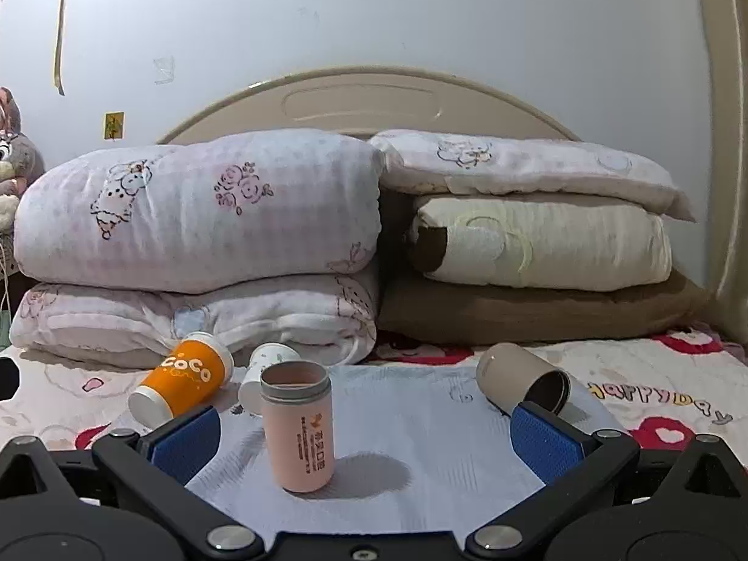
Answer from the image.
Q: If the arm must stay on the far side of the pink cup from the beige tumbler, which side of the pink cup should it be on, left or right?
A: Left.
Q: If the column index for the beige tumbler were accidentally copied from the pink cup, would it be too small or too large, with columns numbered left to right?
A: Too small.
